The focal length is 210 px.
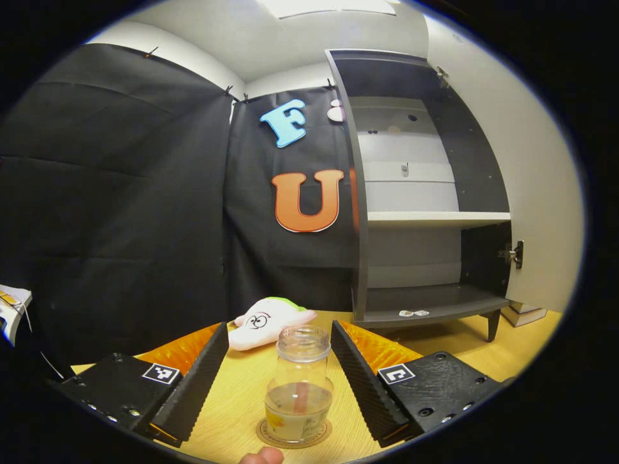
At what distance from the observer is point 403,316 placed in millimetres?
302

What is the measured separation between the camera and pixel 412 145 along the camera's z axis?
22.59 inches

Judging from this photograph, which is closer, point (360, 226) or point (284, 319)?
point (360, 226)

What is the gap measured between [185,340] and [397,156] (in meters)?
0.698

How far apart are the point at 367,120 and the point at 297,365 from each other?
2.566 feet

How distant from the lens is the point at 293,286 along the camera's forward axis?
78.5cm

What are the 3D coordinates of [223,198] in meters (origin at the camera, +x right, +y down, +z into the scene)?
(-0.388, -0.177, 0.868)

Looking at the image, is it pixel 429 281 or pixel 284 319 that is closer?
pixel 284 319

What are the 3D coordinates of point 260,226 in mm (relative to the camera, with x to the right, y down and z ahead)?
(-204, -26, 848)

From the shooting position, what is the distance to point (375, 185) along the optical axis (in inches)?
23.17

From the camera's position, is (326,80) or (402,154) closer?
(402,154)

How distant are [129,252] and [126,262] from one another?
0.152 feet

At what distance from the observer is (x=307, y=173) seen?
2.754 ft

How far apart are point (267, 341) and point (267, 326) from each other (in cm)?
4.5

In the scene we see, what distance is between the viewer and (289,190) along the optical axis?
33.08 inches

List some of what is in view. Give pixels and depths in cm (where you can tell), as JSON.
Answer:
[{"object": "grey cabinet", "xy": [422, 194], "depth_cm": 55.6}, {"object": "clear glass bottle", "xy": [298, 387]}, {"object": "white plush toy", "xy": [265, 319], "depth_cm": 42.5}, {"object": "round coaster", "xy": [294, 444]}]

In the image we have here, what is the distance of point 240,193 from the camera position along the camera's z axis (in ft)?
2.841

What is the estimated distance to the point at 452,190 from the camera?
536 mm
